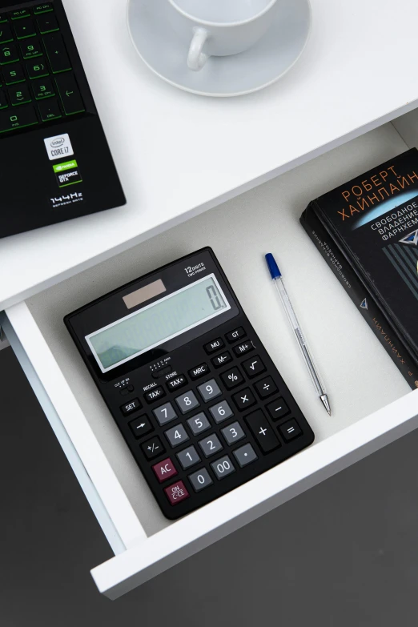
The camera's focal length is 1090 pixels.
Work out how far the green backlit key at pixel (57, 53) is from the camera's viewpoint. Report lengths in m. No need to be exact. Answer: 0.82
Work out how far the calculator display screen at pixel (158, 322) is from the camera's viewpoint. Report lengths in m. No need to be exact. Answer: 0.92
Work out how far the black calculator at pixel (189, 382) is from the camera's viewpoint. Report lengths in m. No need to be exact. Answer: 0.90
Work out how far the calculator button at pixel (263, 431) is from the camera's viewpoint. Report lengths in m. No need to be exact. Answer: 0.90
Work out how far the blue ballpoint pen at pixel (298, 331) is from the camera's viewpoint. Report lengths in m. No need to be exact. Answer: 0.95
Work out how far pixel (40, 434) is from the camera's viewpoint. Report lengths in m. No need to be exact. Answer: 1.23
